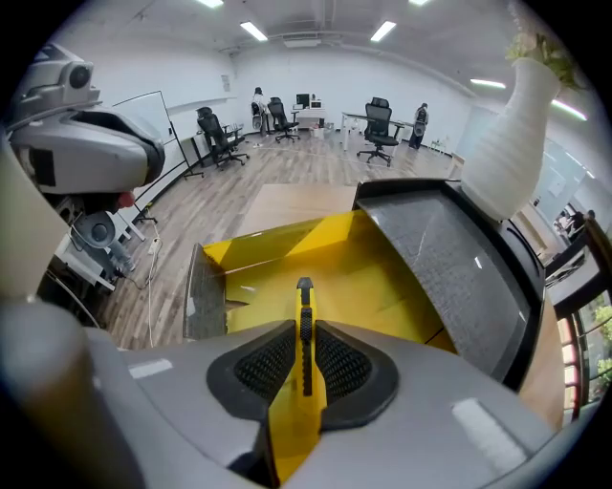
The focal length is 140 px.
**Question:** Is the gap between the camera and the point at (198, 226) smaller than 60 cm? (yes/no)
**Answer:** no

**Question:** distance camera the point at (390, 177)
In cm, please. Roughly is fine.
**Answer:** 201 cm

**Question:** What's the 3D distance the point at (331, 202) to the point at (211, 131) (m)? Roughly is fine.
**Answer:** 2.78 m

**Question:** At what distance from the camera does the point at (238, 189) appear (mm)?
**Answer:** 1823 mm

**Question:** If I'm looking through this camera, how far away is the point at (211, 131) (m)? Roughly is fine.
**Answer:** 1.71 m

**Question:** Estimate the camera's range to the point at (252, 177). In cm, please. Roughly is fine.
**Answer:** 204 cm

